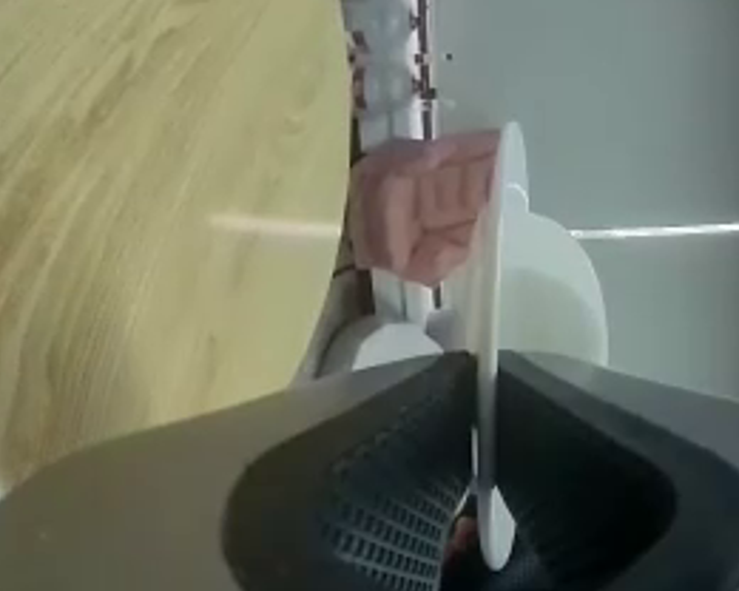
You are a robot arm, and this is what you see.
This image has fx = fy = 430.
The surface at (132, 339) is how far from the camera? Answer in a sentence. The depth of the surface at (132, 339) is 11.1 inches.
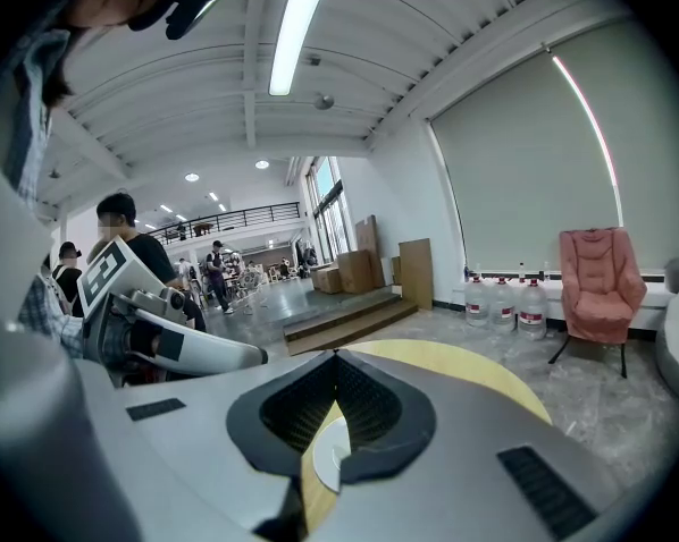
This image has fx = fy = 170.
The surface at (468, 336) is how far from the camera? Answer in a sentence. The depth of the surface at (468, 336) is 54.0 inches.
